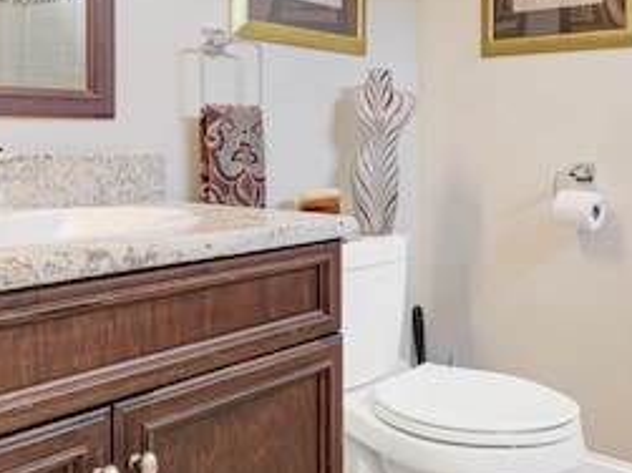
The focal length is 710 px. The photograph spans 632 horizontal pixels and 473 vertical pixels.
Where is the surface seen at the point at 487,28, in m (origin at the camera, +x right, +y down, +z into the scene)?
(0.53, -0.63, 2.07)

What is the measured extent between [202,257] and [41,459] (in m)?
0.29

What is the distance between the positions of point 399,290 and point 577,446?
52 centimetres

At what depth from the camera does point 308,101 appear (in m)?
1.93

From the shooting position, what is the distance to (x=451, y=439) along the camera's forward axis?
4.65 feet

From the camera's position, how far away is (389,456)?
5.01 ft

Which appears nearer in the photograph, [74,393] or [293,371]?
[74,393]

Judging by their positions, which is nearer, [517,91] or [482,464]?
[482,464]

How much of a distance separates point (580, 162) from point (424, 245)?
2.00ft

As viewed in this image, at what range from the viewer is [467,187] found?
7.19 ft

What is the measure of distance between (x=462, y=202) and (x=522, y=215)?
0.22 metres

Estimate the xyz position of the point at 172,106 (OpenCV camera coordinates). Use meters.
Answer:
(-0.31, -0.30, 1.63)

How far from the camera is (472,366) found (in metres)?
2.24

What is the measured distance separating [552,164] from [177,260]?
1337mm

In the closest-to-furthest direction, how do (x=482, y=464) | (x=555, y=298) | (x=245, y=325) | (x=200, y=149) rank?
(x=245, y=325) < (x=482, y=464) < (x=200, y=149) < (x=555, y=298)

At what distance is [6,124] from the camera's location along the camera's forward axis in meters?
1.40

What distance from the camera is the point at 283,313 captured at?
1131 mm

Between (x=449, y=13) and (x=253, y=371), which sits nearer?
(x=253, y=371)

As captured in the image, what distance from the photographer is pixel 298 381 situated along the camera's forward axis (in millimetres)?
1157

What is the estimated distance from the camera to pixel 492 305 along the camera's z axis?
2.16 meters

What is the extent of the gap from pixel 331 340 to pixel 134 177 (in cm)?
59

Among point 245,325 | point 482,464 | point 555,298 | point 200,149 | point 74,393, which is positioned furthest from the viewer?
point 555,298

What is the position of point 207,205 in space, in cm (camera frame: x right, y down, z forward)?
(-22, -7, 156)
